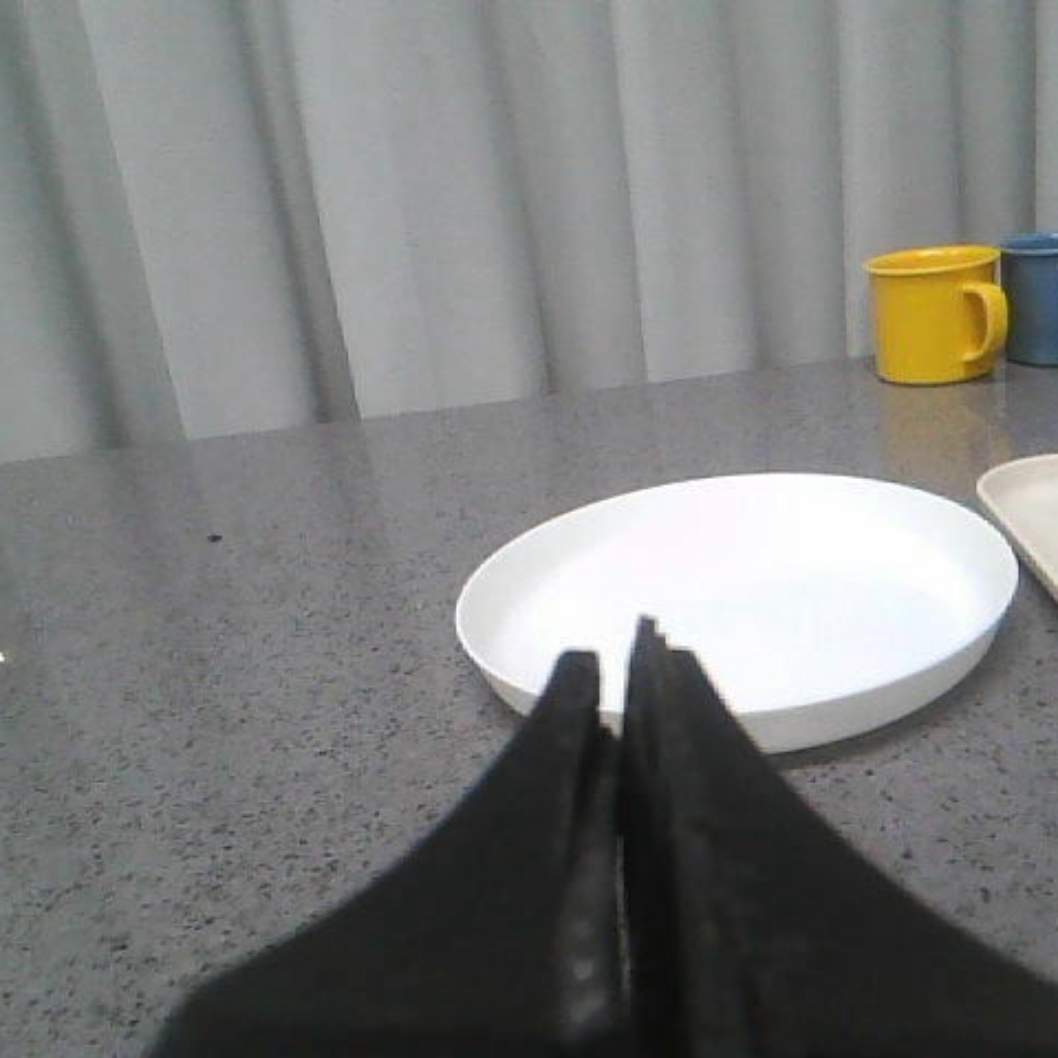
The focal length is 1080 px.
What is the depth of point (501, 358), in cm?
70.9
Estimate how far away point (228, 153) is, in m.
0.664
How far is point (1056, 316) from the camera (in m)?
0.617
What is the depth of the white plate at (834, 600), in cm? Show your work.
Physical span ≈ 17.3 cm
Edges: (457, 612), (1001, 612)
Apparent span = 1001 - 457 = 544 px
Distance from the camera = focal length × physical span / apparent span = 1080 × 17.3 / 544 = 34.3 cm
